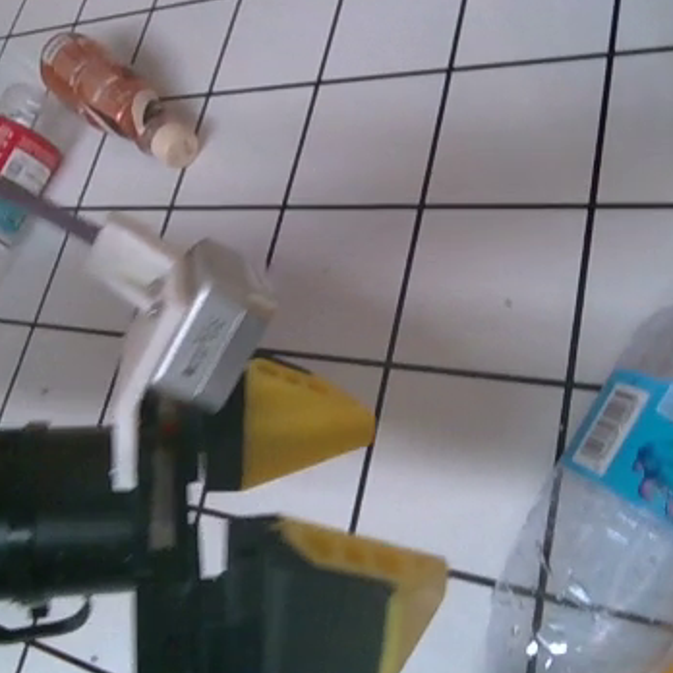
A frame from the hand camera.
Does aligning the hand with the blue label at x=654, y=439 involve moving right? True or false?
true
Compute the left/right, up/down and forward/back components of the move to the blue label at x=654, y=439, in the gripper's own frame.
5.0 inches right, then 4.5 inches down, then 6.4 inches forward
